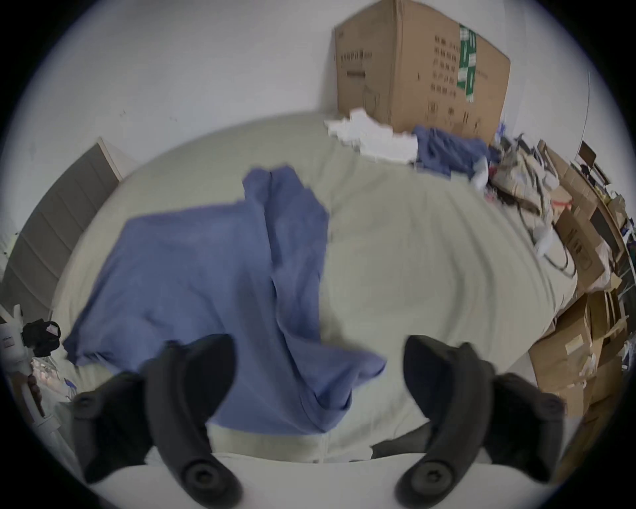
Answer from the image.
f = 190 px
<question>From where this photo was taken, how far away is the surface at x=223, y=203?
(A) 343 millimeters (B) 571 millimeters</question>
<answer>(A)</answer>
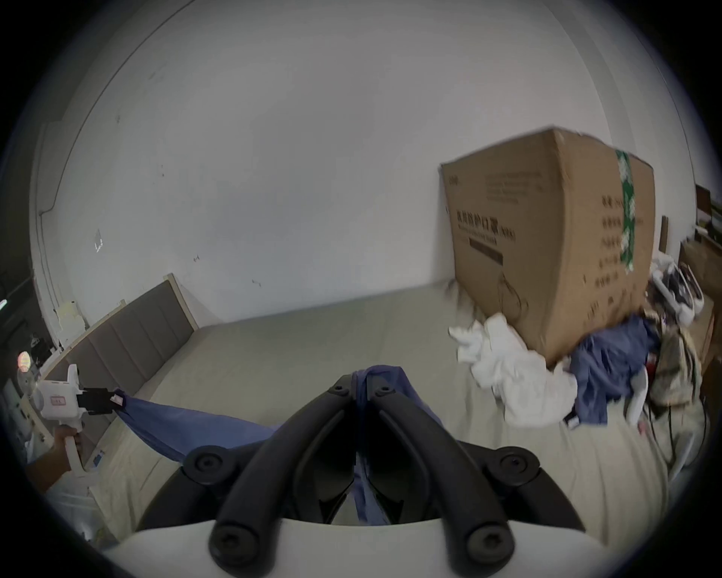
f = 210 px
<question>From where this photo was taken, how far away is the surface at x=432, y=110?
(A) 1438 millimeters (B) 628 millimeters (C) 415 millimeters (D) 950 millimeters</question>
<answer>(B)</answer>
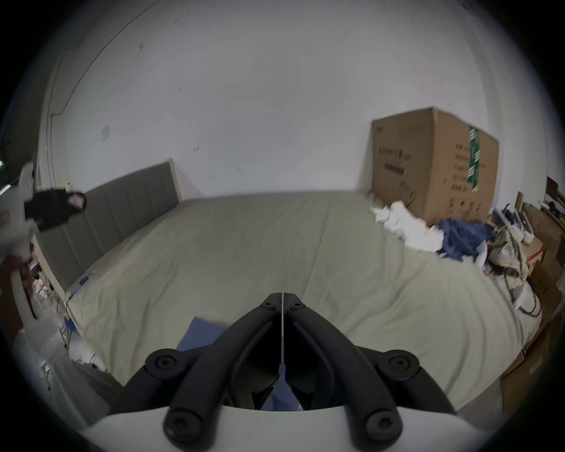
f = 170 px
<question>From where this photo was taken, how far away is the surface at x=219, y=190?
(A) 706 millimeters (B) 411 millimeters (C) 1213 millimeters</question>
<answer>(C)</answer>
